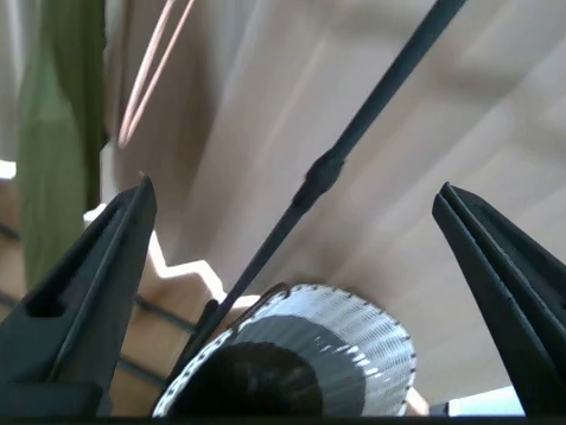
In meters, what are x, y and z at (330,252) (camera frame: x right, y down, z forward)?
(0.116, 0.098, 0.955)

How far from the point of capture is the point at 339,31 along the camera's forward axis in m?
0.578

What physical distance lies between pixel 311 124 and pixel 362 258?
369mm

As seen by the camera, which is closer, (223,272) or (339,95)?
(339,95)

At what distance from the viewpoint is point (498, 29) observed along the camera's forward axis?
0.534 meters

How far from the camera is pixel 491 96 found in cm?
61.1

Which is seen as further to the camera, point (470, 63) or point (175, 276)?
point (175, 276)

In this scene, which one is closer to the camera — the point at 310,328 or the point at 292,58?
the point at 292,58

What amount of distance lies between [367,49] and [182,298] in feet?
2.686

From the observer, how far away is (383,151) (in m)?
0.735

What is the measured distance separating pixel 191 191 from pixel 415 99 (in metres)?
0.559

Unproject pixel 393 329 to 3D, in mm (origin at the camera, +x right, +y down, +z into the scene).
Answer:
(232, 246, 822)

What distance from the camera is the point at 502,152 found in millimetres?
674

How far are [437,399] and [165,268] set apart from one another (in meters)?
0.940

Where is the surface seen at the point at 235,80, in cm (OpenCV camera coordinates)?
(-8.5, -23.6, 68.8)

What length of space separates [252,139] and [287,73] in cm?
17.4

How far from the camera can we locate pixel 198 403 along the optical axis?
96.7 centimetres

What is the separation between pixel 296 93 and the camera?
679mm

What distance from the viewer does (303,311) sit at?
33.60 inches

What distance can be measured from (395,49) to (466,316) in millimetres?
663

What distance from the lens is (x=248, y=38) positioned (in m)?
0.621
